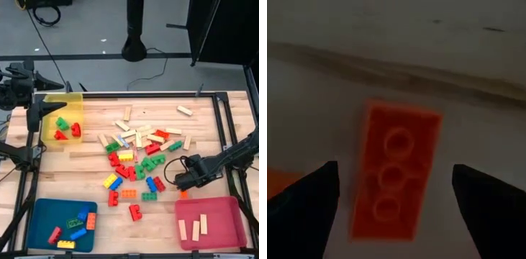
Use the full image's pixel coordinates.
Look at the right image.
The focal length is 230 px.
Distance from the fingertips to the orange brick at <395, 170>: 0.7 cm.
